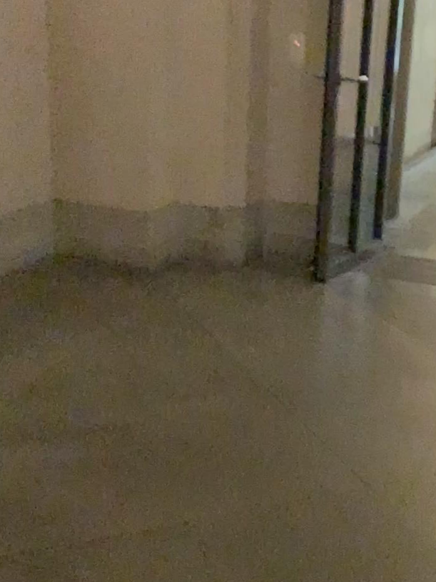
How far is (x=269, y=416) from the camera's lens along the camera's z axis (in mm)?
3531

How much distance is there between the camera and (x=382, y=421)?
350 cm

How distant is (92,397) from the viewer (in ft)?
12.0

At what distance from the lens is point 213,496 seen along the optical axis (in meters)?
2.99

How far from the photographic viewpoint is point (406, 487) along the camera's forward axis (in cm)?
305

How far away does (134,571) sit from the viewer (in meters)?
2.61
